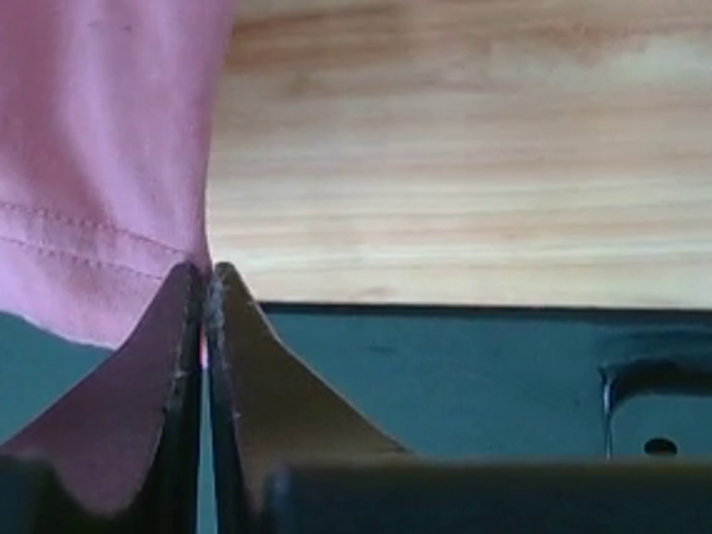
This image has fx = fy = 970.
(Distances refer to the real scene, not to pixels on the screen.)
Q1. Between point (695, 178) and point (528, 425), how far is it? Reply in plain English.
A1. A straight line from point (528, 425) to point (695, 178) would be 70mm long.

Q2. From where this photo was taken, how far away is point (573, 21)? Reply in plain English.
A2. Point (573, 21) lies at roughly 173mm from the camera.

Q3. Could you estimate how far point (400, 116) is from the camera? Reply in plain English.
A3. From the lens, point (400, 116) is about 191mm away.

Q4. Which is nearer to us in this shot, point (3, 467) or point (695, 178)? Reply in plain English.
A4. Comparing point (3, 467) and point (695, 178), the smaller distance from the camera belongs to point (3, 467).

Q5. Find which of point (156, 310) and point (428, 26) lies farther from the camera. Reply in plain English.
A5. Of point (156, 310) and point (428, 26), the one sitting further away is point (428, 26).

